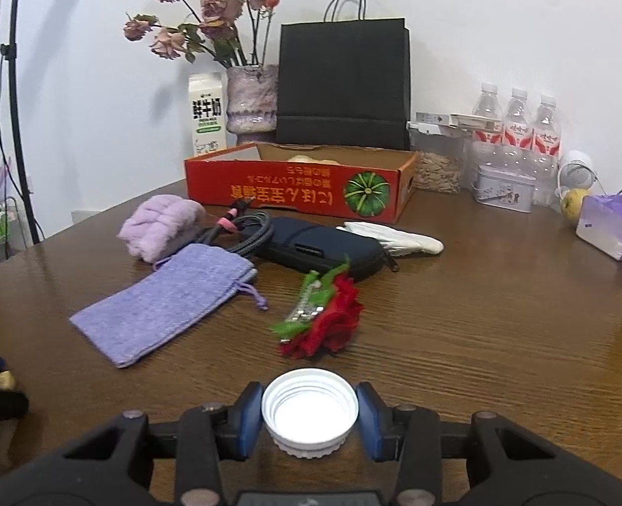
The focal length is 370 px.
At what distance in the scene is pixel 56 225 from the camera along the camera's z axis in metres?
1.32

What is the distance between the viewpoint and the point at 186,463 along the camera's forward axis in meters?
0.06

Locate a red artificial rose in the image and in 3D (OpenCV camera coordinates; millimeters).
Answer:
(329, 319), at (10, 36, 199)

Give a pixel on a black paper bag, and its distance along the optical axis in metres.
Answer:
[344, 81], 0.634 metres

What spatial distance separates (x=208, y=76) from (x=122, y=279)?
56.2cm

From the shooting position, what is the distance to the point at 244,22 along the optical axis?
2.277 feet

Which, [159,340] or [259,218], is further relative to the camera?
[259,218]

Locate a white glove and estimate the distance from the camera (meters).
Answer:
(395, 240), 0.353 meters

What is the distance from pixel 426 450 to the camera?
6.8 centimetres

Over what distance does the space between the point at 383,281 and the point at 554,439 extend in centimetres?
19.6

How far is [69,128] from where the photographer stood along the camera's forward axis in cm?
109.3

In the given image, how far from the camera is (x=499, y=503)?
0.148 ft

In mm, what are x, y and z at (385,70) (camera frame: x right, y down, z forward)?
(131, -330, 593)

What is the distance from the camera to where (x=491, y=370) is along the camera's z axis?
0.21 metres

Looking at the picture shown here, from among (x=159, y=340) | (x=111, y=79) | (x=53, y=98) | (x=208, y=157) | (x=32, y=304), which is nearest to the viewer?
(x=159, y=340)

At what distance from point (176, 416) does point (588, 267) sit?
0.46 meters

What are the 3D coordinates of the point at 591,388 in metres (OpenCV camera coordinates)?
(0.189, 0.082, 0.180)

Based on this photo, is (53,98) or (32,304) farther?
(53,98)

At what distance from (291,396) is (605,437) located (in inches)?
7.40

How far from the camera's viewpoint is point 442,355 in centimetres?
22.2

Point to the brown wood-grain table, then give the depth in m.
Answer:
[482, 344], 0.232 m

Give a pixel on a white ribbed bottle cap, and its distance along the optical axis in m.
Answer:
(309, 410), 0.123 m

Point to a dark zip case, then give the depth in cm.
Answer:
[324, 247], 31.3 cm
